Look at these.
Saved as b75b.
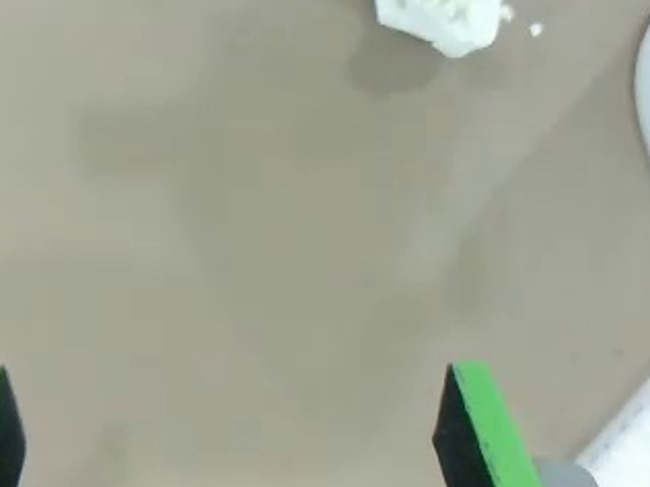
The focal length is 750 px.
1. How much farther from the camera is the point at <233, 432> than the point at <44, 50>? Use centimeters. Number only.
6.9
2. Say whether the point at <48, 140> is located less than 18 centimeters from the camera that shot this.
No
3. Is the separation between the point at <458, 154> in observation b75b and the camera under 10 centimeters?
No
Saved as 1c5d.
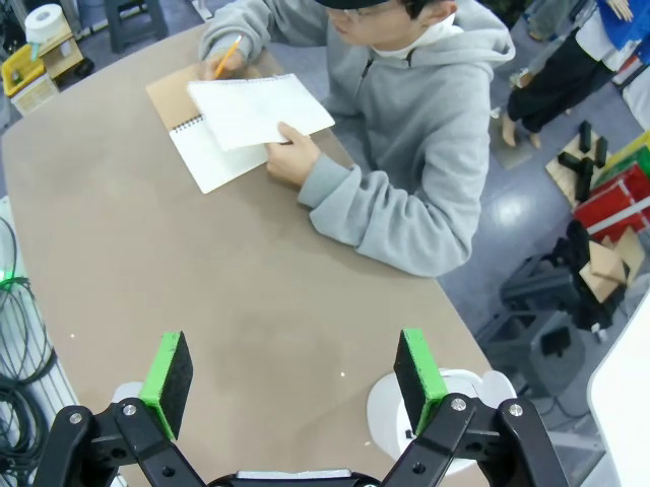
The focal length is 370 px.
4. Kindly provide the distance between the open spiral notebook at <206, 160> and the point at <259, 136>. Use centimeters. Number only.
12.1
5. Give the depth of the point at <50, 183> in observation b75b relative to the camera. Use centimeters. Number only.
32.4
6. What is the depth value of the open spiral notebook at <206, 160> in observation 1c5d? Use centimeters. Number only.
58.5
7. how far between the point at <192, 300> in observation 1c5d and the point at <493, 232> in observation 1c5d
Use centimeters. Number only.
157.4
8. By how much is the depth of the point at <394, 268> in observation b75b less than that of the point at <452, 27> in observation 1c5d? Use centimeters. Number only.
14.1
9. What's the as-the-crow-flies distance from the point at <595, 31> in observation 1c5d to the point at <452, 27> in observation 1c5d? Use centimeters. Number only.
117.2
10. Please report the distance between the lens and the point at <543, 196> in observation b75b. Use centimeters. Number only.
33.4
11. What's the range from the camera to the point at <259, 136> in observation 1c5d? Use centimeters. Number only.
52.2
